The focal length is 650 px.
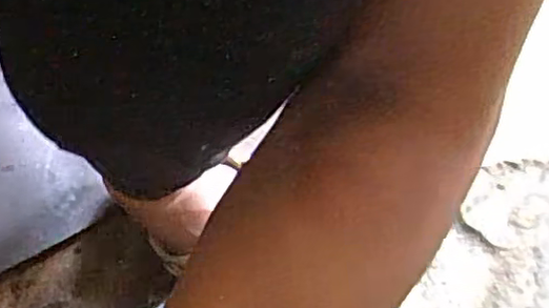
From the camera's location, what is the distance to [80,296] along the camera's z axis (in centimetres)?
49.0

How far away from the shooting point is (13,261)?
495 millimetres

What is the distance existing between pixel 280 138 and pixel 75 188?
1.149ft

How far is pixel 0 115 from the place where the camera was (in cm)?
60.0

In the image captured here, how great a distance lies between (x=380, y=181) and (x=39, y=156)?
42.9 cm

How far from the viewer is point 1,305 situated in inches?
18.39

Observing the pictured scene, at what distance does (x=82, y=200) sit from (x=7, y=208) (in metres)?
0.064

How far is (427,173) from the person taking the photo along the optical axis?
227mm

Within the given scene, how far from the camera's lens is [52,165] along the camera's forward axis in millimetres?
571

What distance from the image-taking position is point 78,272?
1.662ft

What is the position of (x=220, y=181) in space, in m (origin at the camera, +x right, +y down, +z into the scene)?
(-0.040, 0.019, 0.460)

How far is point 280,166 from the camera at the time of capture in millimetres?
249

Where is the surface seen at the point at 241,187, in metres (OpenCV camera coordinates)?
(-0.014, 0.013, 0.258)

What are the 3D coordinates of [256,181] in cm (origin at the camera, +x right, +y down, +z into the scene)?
(-0.8, 1.1, 25.4)

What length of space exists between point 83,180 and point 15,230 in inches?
3.19

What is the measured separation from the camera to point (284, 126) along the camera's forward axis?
10.27 inches
